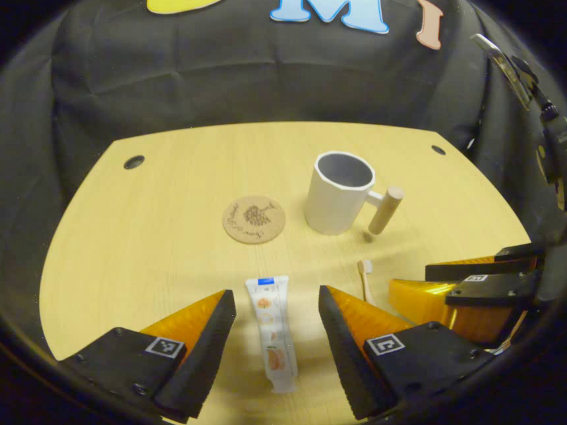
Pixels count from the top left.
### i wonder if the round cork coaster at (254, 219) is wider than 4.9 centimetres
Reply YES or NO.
YES.

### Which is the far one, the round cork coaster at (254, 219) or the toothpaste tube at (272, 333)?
The round cork coaster is further away.

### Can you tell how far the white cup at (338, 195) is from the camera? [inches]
It's 8.6 inches away.

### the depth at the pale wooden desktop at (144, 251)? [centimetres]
24.8 centimetres, roughly.

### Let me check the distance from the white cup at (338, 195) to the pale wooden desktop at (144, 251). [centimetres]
Just about 27.0 centimetres.

